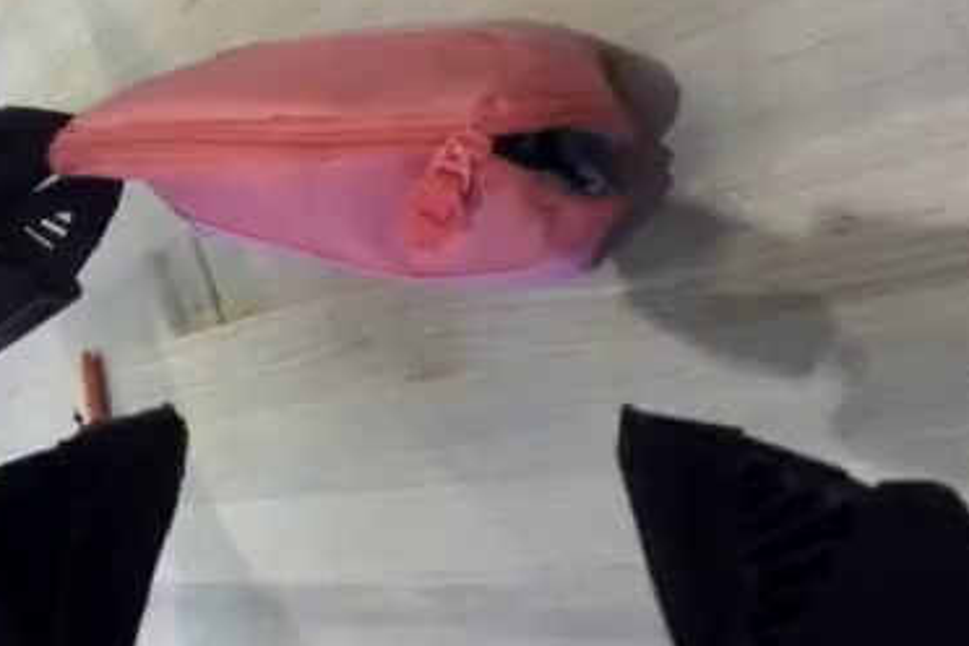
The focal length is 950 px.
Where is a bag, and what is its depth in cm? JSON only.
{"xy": [402, 152], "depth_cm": 27.4}
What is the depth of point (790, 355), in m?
0.300
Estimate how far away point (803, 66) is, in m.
0.277
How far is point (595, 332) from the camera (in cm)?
34.2
